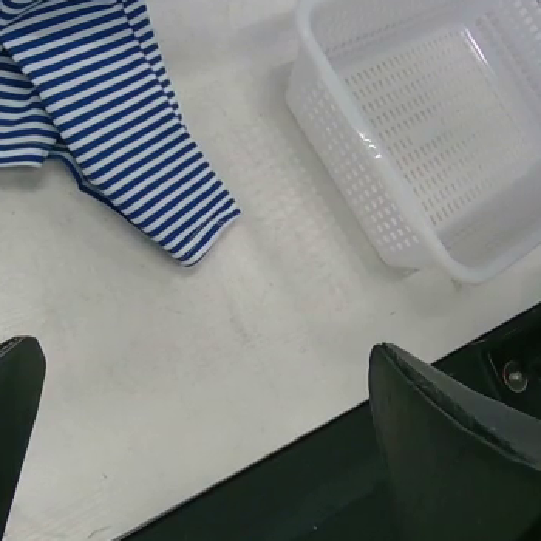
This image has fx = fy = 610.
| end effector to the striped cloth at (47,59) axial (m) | 0.289 |
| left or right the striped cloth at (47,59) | left |
